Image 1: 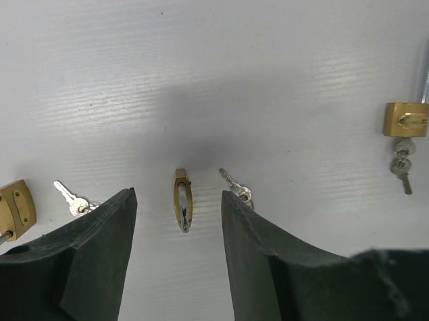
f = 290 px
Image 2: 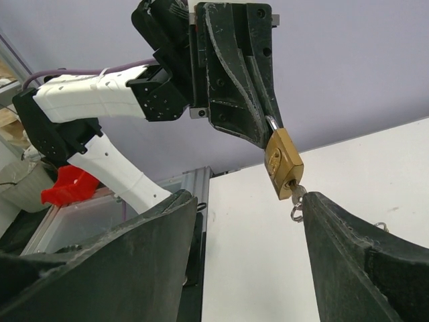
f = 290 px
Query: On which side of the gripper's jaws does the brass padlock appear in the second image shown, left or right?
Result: Right
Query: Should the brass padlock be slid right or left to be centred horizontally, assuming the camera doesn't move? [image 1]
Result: Right
